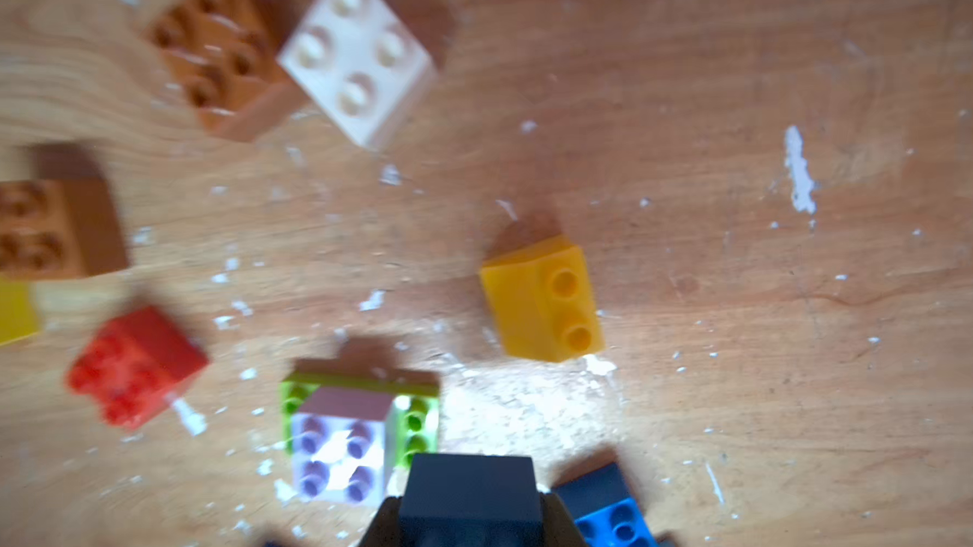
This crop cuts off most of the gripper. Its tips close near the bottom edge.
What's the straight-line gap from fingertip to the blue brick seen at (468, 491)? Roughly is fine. roughly 2 centimeters
